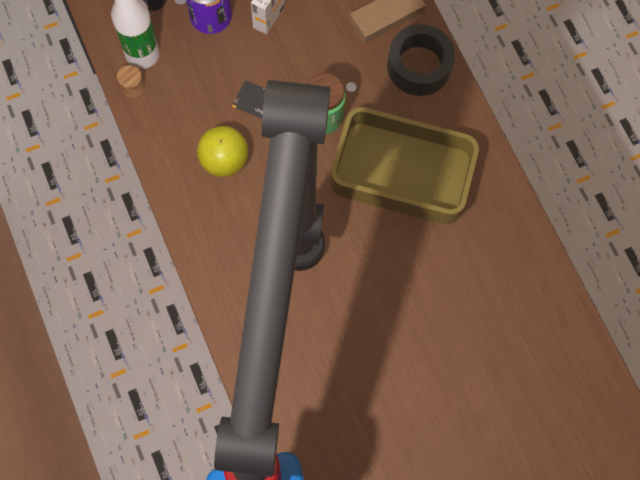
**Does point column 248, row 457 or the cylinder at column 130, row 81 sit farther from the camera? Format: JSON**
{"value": "cylinder at column 130, row 81"}

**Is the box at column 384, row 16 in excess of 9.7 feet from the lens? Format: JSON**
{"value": false}

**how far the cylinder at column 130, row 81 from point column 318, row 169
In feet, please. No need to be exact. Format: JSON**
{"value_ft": 1}

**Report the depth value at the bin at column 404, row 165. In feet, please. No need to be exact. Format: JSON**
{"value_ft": 6}

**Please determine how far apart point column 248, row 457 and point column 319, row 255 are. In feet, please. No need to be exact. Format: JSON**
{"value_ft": 2}

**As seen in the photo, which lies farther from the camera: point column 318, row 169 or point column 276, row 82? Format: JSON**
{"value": "point column 318, row 169"}

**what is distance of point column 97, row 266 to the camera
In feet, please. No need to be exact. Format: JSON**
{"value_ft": 8}

